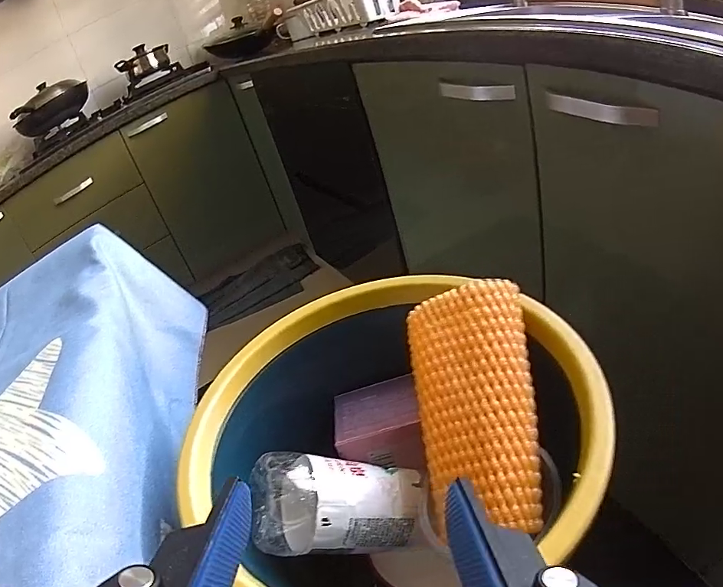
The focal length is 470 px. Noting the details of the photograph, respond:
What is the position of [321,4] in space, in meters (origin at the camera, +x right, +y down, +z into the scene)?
(-0.103, -0.826, 1.148)

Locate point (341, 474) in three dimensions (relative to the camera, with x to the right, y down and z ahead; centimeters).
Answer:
(-1.0, 9.7, 24.0)

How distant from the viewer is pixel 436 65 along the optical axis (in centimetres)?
57.8

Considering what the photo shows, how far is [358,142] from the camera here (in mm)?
903

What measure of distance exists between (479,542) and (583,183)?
0.47 m

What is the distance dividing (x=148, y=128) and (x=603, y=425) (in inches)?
61.92

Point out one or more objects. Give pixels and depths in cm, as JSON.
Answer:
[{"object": "blue cloth", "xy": [61, 409], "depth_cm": 23.4}, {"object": "plastic bottle", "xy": [337, 504], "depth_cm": 22.7}, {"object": "stove", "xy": [53, 141], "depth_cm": 141.7}, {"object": "sleeve", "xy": [479, 409], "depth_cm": 22.7}, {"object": "pink box", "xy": [375, 420], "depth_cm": 30.4}]

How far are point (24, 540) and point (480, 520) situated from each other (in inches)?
8.19

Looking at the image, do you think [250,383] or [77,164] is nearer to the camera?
[250,383]

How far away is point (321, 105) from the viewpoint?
0.96m

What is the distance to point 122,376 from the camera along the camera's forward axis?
0.29 m

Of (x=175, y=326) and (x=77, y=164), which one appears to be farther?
(x=77, y=164)

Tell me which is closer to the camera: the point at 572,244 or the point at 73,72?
the point at 572,244

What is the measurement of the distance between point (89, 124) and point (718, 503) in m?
1.93

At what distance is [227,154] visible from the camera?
1.55 meters

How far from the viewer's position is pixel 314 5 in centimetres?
117.8

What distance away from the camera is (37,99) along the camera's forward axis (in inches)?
50.04

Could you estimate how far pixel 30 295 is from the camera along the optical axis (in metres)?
0.38
